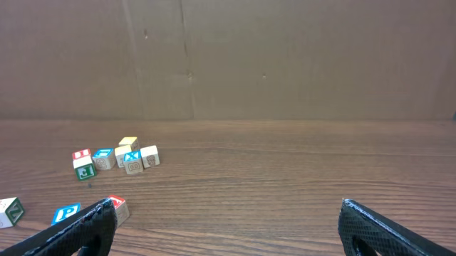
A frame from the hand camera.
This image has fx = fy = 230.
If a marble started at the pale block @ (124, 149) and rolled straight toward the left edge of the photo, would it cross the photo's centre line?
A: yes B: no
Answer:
B
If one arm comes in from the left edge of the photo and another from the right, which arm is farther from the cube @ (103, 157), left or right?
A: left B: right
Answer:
B
